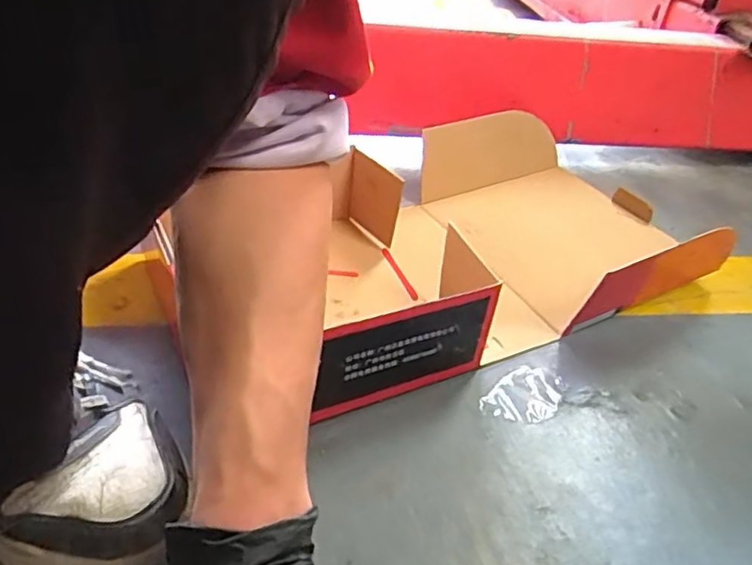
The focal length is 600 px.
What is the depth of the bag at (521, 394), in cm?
49.7
